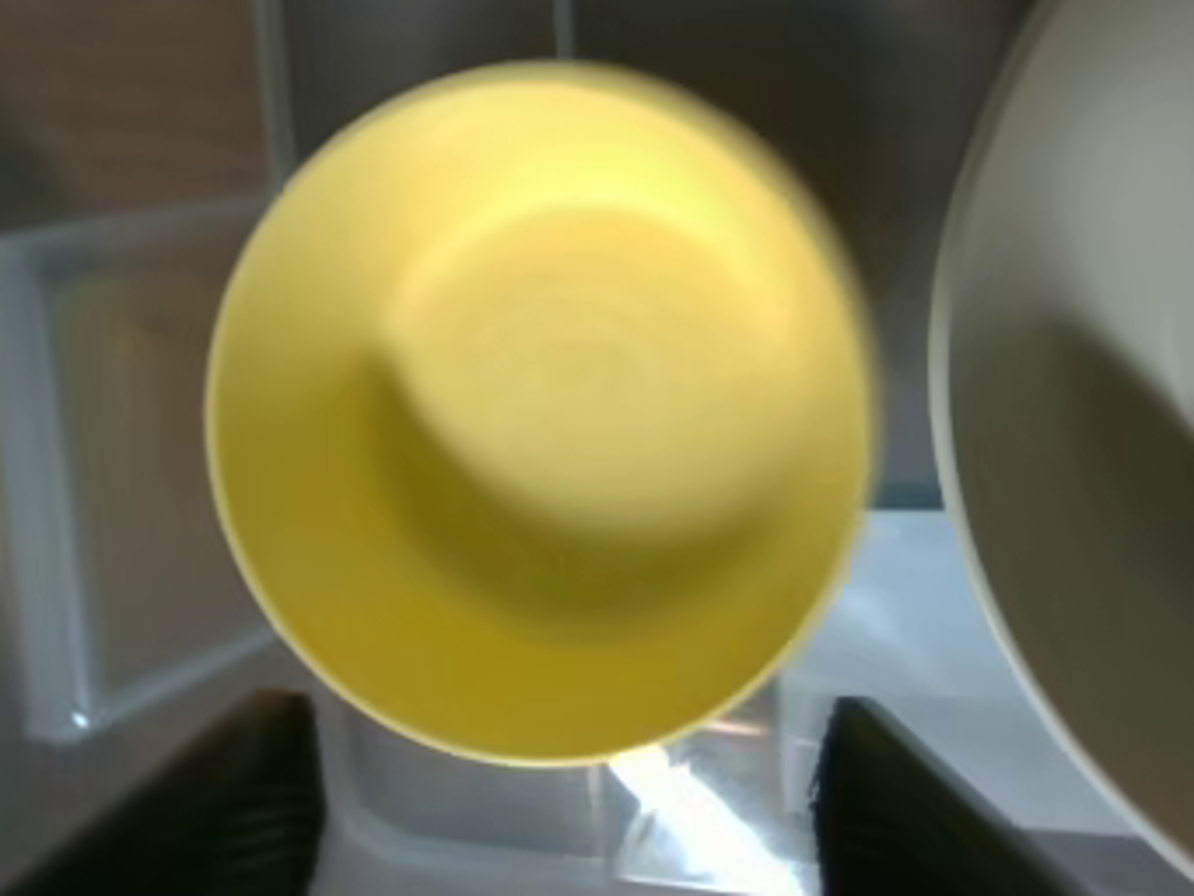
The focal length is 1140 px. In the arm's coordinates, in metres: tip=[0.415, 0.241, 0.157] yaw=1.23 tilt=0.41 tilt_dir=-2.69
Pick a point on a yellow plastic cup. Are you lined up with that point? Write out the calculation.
Yellow plastic cup: pixel (544, 372)
Going straight down, the gripper lands at: (743, 483)
Offset right in the picture ≈ -0.038 m
Offset up in the picture ≈ 0.016 m
Picture right, in the arm's axes = (cos(yaw), sin(yaw)) = (cos(1.23), sin(1.23)) = (0.334, 0.942)
Picture up, in the arm's axes = (-sin(yaw), cos(yaw)) = (-0.942, 0.334)
Move = offset right * picture right + offset up * picture up = -0.038 * (0.334, 0.942) + 0.016 * (-0.942, 0.334) = (-0.028, -0.030) m
Goal = tip + move = (0.415, 0.241) + (-0.028, -0.030) = (0.387, 0.211) m
Distance to move = sqrt((-0.028)^2 + (-0.030)^2) = 0.041 m
Lined up (within 0.02 m)? 0.041 >= 0.02, so no
